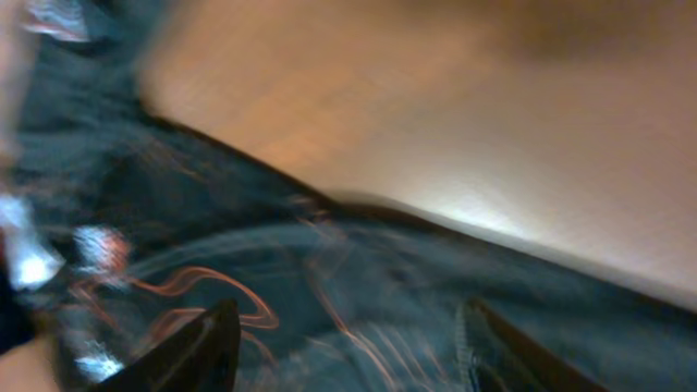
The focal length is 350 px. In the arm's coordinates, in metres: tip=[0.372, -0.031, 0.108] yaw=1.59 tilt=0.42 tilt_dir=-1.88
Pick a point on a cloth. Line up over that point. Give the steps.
Cloth: pixel (182, 228)
Where the gripper would land: (429, 200)
Error right in the picture ~ -0.198 m
Error up in the picture ~ -0.050 m
Picture right, in the arm's axes = (cos(yaw), sin(yaw)) = (cos(1.59), sin(1.59)) = (-0.019, 1.000)
Picture up, in the arm's axes = (-sin(yaw), cos(yaw)) = (-1.000, -0.019)
Move = error right * picture right + error up * picture up = -0.198 * (-0.019, 1.000) + (-0.050) * (-1.000, -0.019) = (0.054, -0.197) m
Target = tip + move = (0.372, -0.031) + (0.054, -0.197) = (0.426, -0.228) m
Length of the move = sqrt(0.054**2 + (-0.197)**2) = 0.204 m
Lined up to begin with (within 0.02 m)? 0.204 >= 0.02, so no
